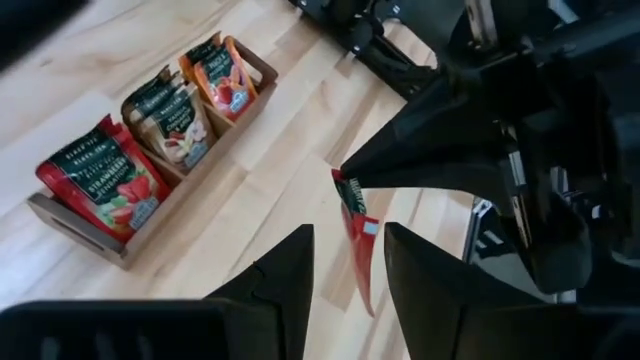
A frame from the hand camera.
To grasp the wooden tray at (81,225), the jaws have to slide left.
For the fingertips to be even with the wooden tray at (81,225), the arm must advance 0.10 metres.
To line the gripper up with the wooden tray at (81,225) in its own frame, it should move 0.18 metres left and 0.05 metres down.
